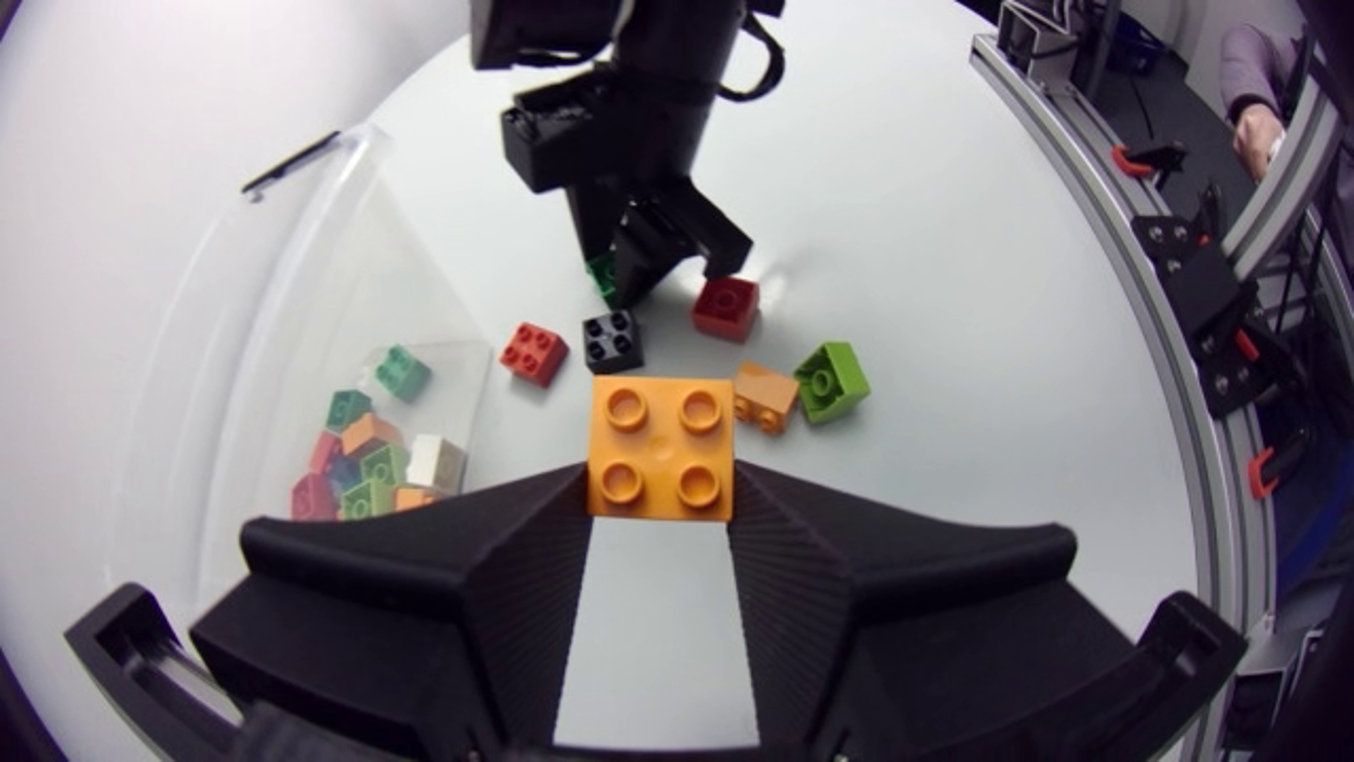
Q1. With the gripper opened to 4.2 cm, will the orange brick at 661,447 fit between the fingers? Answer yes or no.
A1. yes

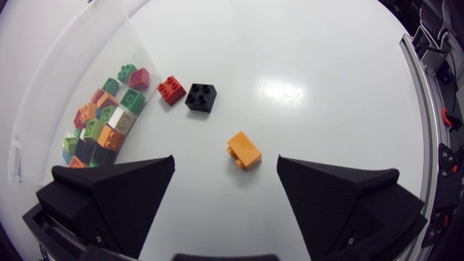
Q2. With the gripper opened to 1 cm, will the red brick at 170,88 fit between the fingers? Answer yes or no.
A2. no

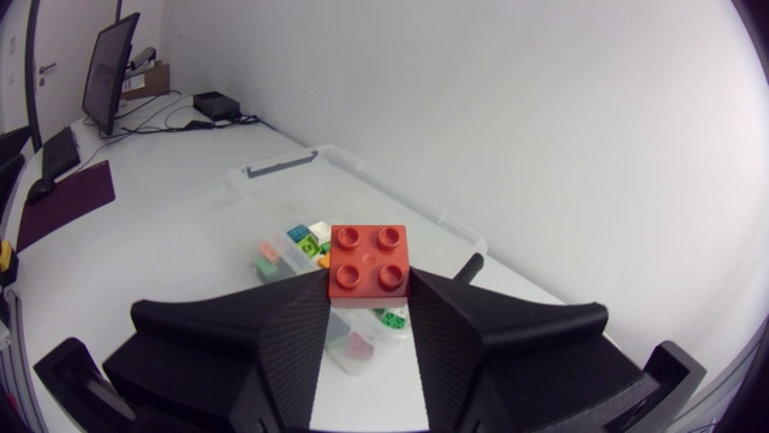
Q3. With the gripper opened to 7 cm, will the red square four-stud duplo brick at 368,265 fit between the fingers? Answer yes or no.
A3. yes

